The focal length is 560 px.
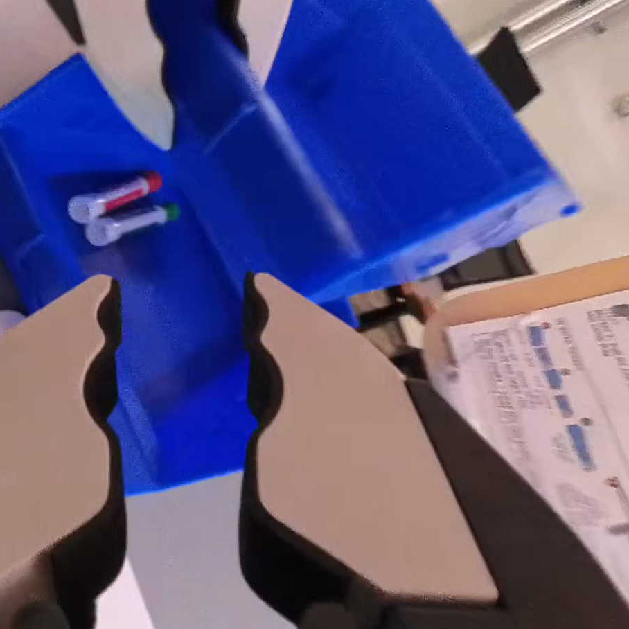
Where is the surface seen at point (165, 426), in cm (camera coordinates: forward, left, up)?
(33.0, 9.2, -6.9)

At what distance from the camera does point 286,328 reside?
4.28 inches

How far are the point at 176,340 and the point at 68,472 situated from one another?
313 millimetres

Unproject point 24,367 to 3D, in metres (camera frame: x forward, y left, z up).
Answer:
(0.087, 0.050, -0.009)

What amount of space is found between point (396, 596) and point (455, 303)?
19.88 inches

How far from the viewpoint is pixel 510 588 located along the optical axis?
70 millimetres

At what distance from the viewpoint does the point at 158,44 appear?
174 mm

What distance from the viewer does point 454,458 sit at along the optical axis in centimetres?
8.6

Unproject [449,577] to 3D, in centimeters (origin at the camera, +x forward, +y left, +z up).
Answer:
(6.9, -1.4, -3.0)

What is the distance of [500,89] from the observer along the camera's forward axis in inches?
80.08

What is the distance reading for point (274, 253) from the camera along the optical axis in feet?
0.60

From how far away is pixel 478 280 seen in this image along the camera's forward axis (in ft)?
9.85

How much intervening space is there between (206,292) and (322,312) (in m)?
0.32

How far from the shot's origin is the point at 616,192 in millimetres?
4694

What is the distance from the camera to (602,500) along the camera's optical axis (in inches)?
19.24
